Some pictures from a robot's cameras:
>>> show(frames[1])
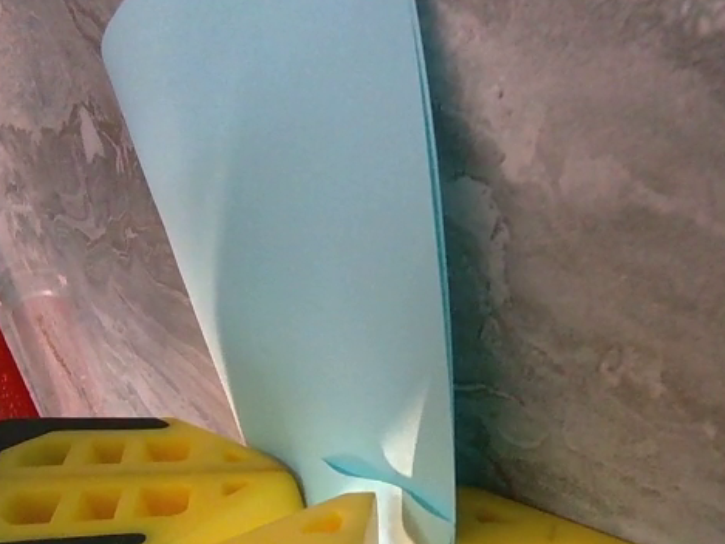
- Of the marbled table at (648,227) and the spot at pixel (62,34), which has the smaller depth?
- The marbled table at (648,227)
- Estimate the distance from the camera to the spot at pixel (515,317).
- About 7.6 centimetres
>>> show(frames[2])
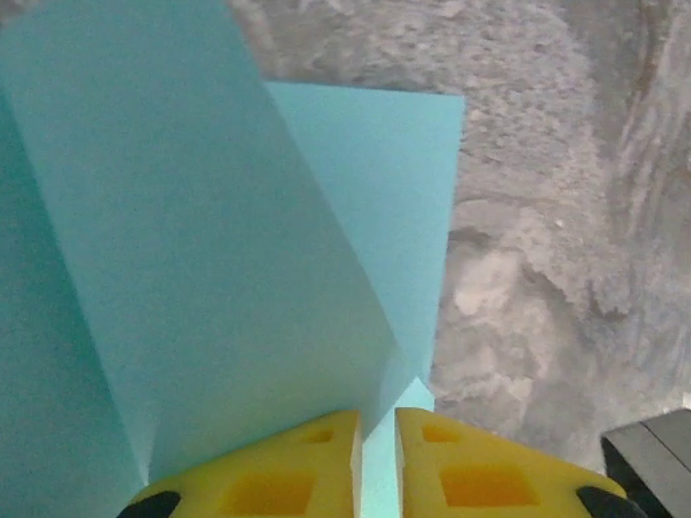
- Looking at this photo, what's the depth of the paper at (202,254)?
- About 6.2 centimetres
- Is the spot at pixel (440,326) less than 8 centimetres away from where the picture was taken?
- No
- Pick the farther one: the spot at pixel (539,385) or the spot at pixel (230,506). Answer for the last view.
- The spot at pixel (539,385)
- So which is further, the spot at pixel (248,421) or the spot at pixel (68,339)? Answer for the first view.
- The spot at pixel (68,339)
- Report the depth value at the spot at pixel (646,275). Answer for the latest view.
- About 18.5 centimetres
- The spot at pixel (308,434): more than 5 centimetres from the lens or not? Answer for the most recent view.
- Yes
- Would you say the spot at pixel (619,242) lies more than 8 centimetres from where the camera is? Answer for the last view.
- Yes
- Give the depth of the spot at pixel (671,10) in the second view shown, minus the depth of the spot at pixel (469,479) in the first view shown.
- 5.3 centimetres
